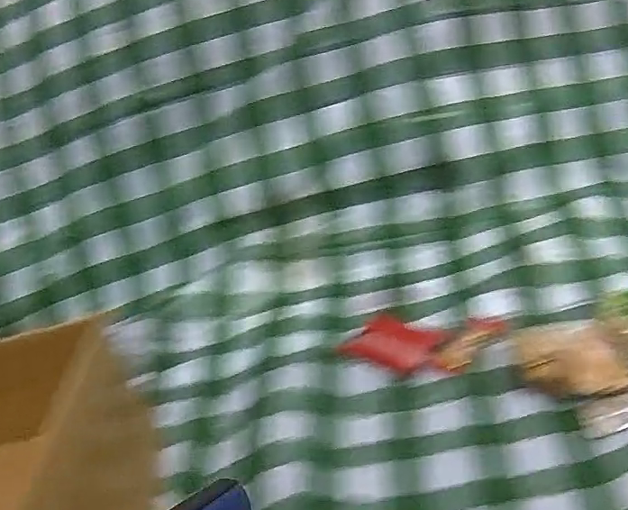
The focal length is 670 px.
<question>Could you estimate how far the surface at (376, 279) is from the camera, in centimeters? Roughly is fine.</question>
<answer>68cm</answer>
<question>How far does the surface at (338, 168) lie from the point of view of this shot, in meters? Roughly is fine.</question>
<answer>0.70m</answer>
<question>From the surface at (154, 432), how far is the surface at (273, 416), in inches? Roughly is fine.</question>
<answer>4in</answer>
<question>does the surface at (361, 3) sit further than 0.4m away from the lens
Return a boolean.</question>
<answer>true</answer>
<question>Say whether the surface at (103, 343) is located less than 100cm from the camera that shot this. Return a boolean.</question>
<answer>true</answer>
